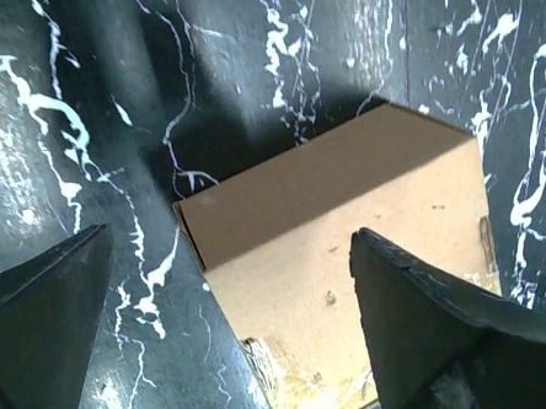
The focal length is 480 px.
TCP to the box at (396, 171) along tool axis (cm)	3.2
lateral gap from the jaws to the box (cm; use signs: + is right)	6.0
